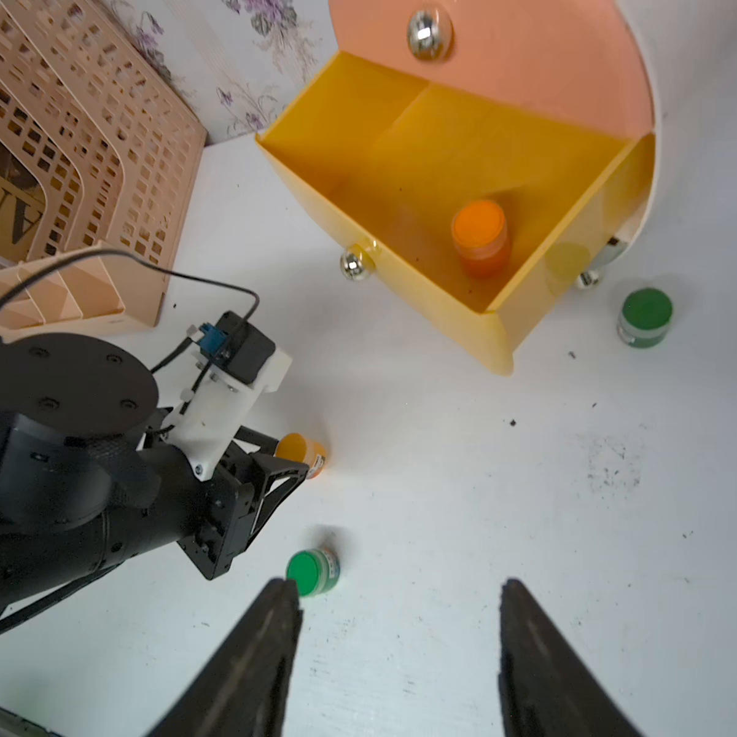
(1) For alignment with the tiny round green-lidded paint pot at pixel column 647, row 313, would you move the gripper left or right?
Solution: Right.
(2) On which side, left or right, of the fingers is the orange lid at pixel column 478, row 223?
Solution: Right.
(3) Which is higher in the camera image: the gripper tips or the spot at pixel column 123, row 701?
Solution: The gripper tips.
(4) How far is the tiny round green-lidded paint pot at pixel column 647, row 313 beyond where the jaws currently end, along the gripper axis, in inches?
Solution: Approx. 8.6 in.
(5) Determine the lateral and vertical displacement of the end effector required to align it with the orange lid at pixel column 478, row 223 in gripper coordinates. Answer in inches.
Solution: Right: 2.1 in, then up: 1.9 in.
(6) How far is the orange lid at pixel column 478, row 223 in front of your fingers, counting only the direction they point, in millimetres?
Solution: Approx. 198 mm.
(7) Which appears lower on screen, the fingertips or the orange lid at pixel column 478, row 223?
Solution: The fingertips.
